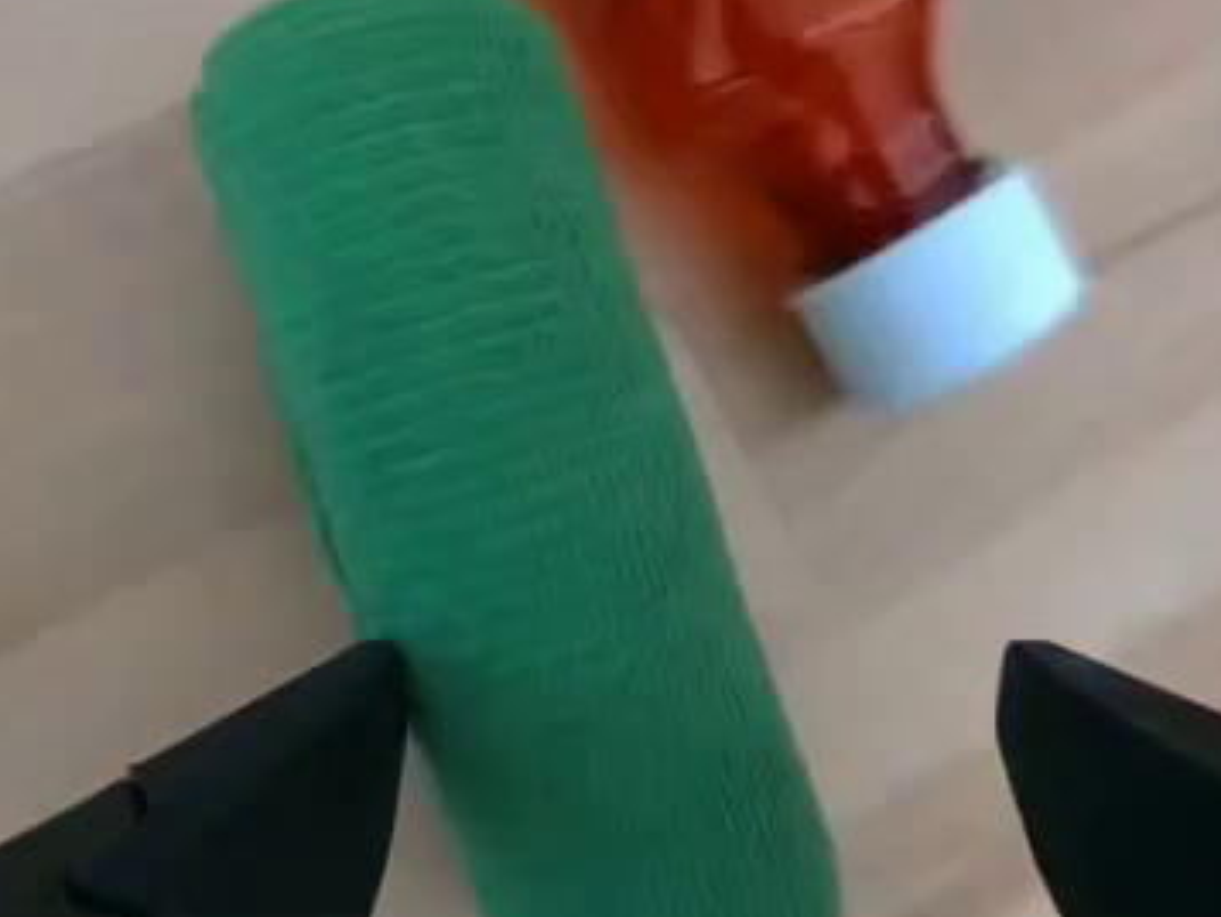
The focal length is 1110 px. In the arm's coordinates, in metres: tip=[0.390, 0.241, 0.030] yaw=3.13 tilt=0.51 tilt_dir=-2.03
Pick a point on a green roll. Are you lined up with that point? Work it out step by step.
Green roll: pixel (514, 525)
Where the gripper would land: (698, 684)
Gap right in the image ≈ -0.019 m
Gap up in the image ≈ 0.015 m
Image right, in the arm's axes = (cos(yaw), sin(yaw)) = (cos(3.13), sin(3.13)) = (-1.000, 0.012)
Image up, in the arm's axes = (-sin(yaw), cos(yaw)) = (-0.012, -1.000)
Move = gap right × image right + gap up × image up = -0.019 × (-1.000, 0.012) + 0.015 × (-0.012, -1.000) = (0.019, -0.015) m
Goal = tip + move = (0.390, 0.241) + (0.019, -0.015) = (0.409, 0.226) m
Length of the move = √(0.019² + (-0.015)²) = 0.024 m
Lined up (within 0.02 m)? 0.024 ≥ 0.02, so no
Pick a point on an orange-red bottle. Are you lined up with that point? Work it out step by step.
Orange-red bottle: pixel (808, 63)
Where the gripper would land: (698, 684)
Gap right in the image ≈ 0.013 m
Gap up in the image ≈ 0.065 m
Image right, in the arm's axes = (cos(yaw), sin(yaw)) = (cos(3.13), sin(3.13)) = (-1.000, 0.012)
Image up, in the arm's axes = (-sin(yaw), cos(yaw)) = (-0.012, -1.000)
Move = gap right × image right + gap up × image up = 0.013 × (-1.000, 0.012) + 0.065 × (-0.012, -1.000) = (-0.014, -0.065) m
Goal = tip + move = (0.390, 0.241) + (-0.014, -0.065) = (0.376, 0.176) m
Length of the move = √((-0.014)² + (-0.065)²) = 0.066 m
Lined up (within 0.02 m)? 0.066 ≥ 0.02, so no
